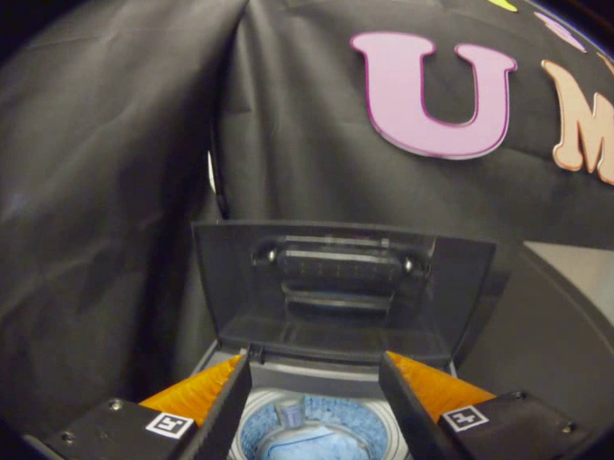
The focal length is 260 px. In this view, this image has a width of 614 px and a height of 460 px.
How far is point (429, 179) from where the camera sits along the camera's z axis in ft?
1.408

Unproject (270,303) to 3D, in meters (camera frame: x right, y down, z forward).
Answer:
(-0.047, 0.106, 0.317)

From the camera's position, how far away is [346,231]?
0.843 ft

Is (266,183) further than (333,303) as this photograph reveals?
Yes

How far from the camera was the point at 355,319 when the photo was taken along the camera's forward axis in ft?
1.006

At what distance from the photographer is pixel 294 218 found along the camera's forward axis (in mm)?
516

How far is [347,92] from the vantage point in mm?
407

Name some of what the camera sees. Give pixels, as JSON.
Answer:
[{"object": "round drum", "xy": [312, 436]}]

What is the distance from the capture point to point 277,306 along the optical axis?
317 millimetres

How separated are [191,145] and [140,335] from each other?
1.128 feet

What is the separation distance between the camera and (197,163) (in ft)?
1.351

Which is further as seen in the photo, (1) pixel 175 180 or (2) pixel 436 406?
(1) pixel 175 180

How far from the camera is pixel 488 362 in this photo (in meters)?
0.233

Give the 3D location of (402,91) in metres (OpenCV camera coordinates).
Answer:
(0.160, -0.283, 0.374)

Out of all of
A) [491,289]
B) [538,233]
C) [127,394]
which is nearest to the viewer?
[127,394]

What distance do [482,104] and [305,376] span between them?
569 millimetres

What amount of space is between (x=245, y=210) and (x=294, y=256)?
244 millimetres

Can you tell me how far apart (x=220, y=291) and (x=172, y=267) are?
119 millimetres
